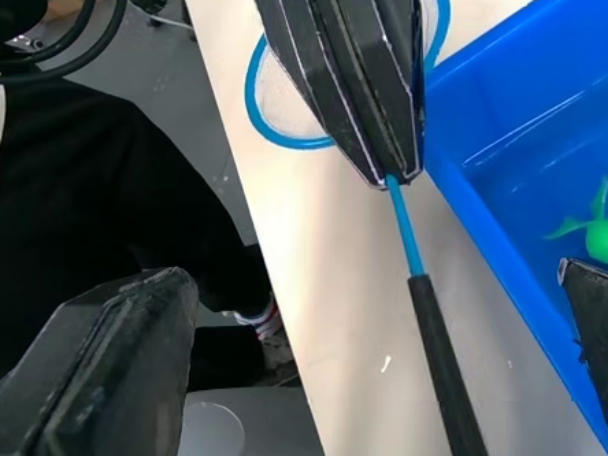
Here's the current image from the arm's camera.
lens-to-spot at pixel [327, 112] distance (millimeters)	119
camera distance the spot at pixel [474, 58] minus the spot at pixel [319, 43] (millimeters)	101
estimated depth of the spot at pixel [395, 0] (millimeters)	113
the spot at pixel [307, 56] distance from lens (millimeters)	117
nearer of the spot at pixel [351, 118] and the spot at pixel [40, 370]	spot at pixel [40, 370]
direct distance the spot at pixel [319, 43]–the spot at pixel [395, 0] (millimeters)	18
